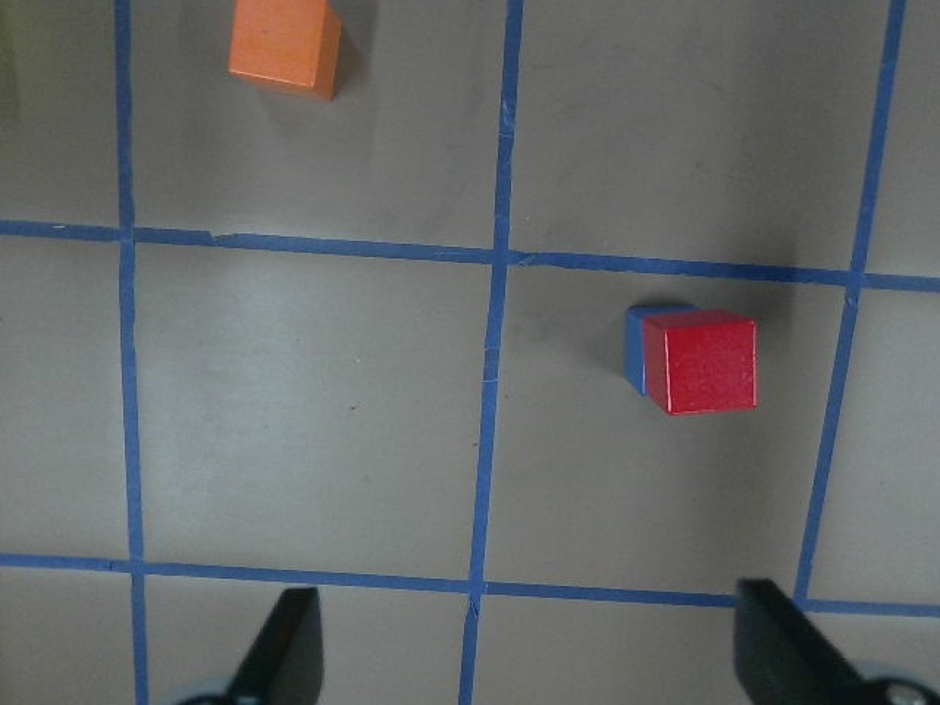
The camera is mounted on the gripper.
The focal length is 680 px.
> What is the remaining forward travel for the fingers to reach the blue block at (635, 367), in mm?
I'd say 277 millimetres.
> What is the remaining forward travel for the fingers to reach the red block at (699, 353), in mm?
I'd say 210 millimetres.
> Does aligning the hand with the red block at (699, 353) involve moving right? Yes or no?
Yes.
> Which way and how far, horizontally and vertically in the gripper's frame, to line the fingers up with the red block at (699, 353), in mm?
Shift 109 millimetres right and 39 millimetres up.
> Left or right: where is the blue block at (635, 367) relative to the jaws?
I'm going with right.
